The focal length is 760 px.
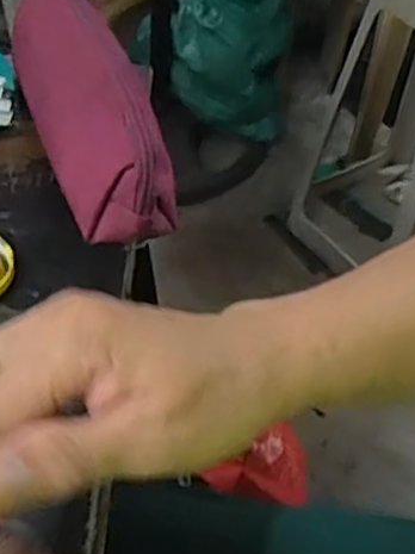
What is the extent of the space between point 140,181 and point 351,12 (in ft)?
5.860

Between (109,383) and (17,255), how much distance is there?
22.7 cm

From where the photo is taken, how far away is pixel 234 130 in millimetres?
1653

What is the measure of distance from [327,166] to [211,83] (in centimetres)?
30.3

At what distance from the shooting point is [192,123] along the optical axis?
1630 mm

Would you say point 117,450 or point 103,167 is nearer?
point 117,450

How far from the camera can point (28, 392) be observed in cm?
23.8

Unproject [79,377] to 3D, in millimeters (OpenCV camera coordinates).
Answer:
(-41, 32, 242)

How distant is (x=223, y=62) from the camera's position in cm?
148.8

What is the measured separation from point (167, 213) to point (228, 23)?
109.3cm

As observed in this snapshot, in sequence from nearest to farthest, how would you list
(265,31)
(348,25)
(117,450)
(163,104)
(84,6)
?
(117,450) → (84,6) → (265,31) → (163,104) → (348,25)

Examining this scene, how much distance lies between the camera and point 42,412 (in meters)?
0.238

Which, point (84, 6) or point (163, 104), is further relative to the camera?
point (163, 104)

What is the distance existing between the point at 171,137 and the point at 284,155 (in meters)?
0.245

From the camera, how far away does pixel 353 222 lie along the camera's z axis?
1.549 metres

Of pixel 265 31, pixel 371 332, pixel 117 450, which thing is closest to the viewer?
pixel 117 450

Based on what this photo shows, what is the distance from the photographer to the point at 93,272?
0.442 metres

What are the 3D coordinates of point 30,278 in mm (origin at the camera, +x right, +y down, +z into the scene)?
(-102, 1, 438)

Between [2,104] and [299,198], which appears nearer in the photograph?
[2,104]

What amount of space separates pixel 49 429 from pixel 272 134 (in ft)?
4.907

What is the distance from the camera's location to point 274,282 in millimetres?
1559

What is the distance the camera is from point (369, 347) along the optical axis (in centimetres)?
29.3

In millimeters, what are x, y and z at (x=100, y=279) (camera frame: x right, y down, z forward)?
(-62, 1, 441)
